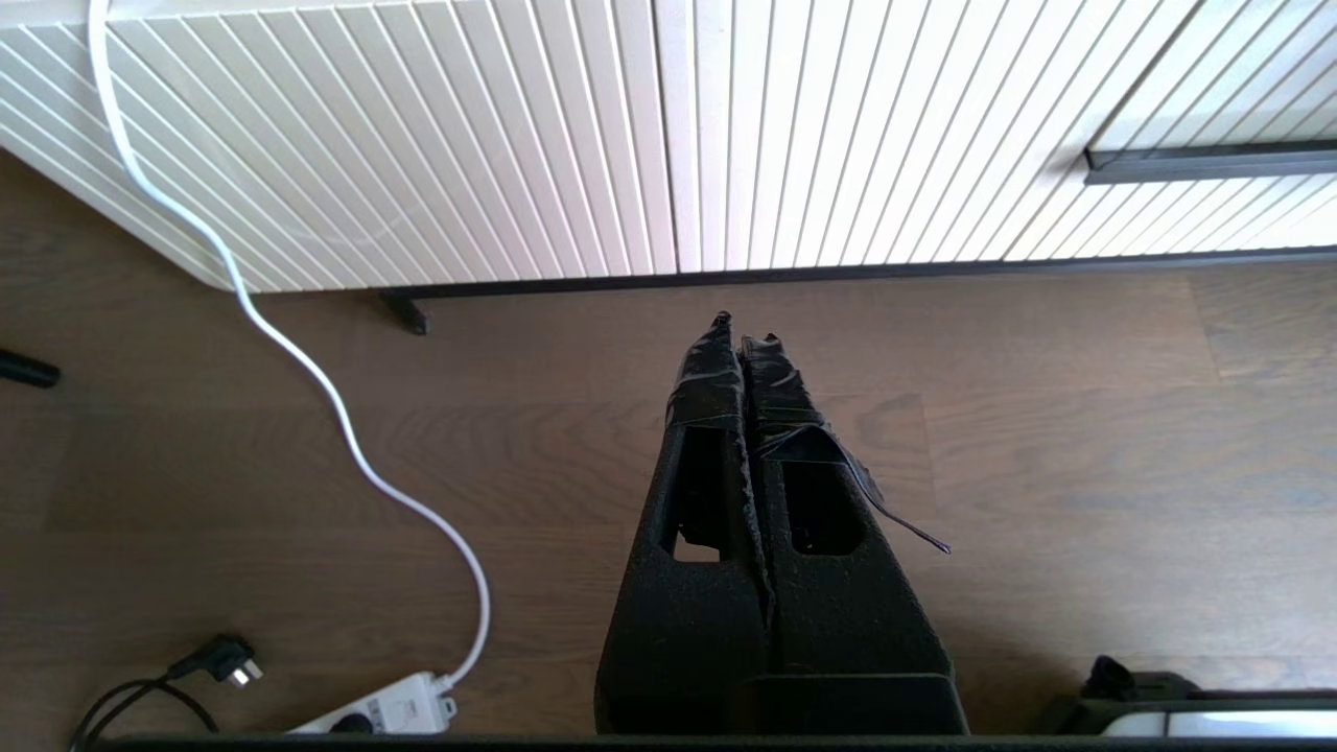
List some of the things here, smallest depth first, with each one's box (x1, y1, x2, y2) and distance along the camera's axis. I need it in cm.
1. white slatted cabinet: [0, 0, 1337, 291], 46.5 cm
2. white power strip: [290, 672, 456, 734], 60.9 cm
3. black power plug: [165, 634, 263, 688], 65.4 cm

